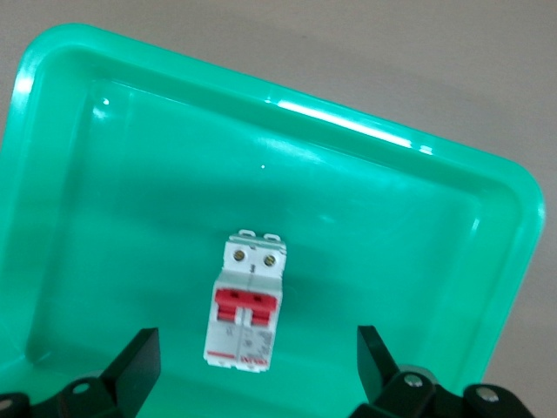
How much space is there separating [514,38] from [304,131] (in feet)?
0.499

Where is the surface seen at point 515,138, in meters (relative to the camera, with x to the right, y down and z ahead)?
(0.161, -0.049, 0.228)

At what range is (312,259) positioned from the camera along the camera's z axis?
0.779 ft

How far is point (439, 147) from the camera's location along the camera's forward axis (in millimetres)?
199

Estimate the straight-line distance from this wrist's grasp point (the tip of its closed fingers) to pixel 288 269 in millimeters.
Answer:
79

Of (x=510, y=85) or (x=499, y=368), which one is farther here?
(x=499, y=368)

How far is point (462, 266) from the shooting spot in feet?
0.770

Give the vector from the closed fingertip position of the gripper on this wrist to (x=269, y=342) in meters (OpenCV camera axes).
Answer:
(0.005, 0.011, 0.015)

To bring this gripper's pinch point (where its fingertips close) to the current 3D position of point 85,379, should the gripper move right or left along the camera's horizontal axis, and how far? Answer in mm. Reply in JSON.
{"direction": "left", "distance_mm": 52}

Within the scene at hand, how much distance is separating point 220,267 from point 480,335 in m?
0.178

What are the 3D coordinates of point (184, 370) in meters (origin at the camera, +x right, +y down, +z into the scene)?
(-0.071, 0.118, 0.247)

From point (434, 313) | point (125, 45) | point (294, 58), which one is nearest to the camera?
point (125, 45)

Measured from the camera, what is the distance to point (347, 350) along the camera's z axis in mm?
246

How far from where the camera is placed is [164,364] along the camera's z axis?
0.247m

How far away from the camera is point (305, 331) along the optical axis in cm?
24.4

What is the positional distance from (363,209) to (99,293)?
0.645 feet

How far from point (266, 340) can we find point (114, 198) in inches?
5.59

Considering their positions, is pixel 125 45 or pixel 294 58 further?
pixel 294 58

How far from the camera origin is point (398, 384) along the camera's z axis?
0.337ft

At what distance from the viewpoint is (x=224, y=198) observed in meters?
0.231

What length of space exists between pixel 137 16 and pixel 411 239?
0.773ft

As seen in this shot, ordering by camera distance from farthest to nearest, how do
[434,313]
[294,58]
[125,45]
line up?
[434,313] > [294,58] > [125,45]

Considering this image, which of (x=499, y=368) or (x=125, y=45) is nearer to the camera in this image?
(x=125, y=45)

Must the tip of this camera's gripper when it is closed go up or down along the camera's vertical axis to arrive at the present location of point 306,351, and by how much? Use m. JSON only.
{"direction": "down", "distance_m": 0.044}

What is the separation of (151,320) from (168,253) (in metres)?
0.051

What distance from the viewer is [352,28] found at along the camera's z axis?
0.716 ft

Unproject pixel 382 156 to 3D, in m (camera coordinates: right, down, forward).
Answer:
(0.067, -0.036, 0.221)
